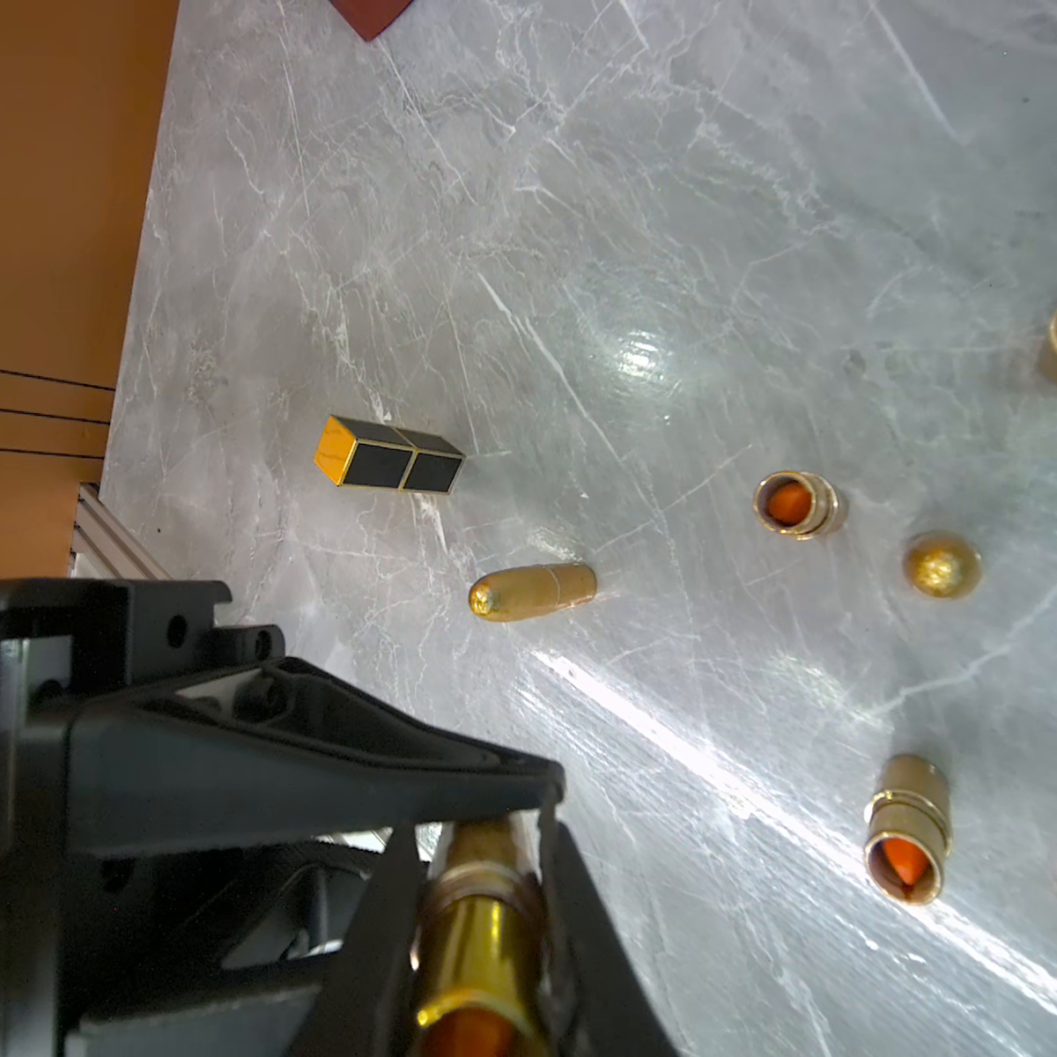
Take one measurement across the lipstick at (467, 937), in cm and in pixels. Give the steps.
Physical span ~ 1.6 cm
Opposite edges: (417, 937), (545, 937)
Span in pixels = 545 - 417 = 128 px
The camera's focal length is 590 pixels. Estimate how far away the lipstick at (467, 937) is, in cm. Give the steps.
Depth = focal length * physical span / span in pixels = 590 * 1.6 / 128 = 7.4 cm
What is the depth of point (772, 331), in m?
0.22
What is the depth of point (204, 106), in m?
0.49
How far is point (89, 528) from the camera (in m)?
0.61
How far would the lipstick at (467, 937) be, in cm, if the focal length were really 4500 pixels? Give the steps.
Depth = focal length * physical span / span in pixels = 4500 * 1.6 / 128 = 56.2 cm
